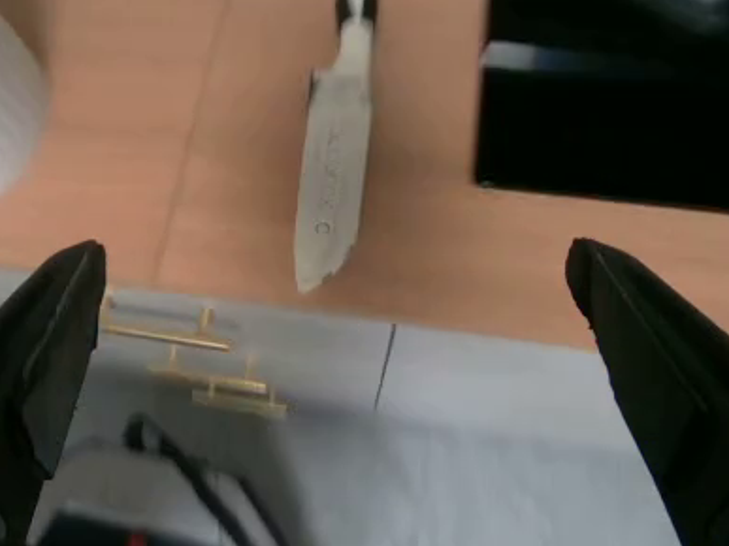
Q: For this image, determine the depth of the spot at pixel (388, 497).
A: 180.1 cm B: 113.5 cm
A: B
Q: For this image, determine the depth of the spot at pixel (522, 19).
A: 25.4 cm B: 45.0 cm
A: B
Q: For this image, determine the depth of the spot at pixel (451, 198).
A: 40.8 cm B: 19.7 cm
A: A
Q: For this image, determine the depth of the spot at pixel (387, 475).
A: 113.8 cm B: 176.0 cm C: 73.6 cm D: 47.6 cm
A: A
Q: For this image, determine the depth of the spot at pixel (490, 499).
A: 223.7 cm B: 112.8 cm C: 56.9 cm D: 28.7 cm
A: B
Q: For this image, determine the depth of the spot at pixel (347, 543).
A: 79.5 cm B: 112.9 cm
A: B
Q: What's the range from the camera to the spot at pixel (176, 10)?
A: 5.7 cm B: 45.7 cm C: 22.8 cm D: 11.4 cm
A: B
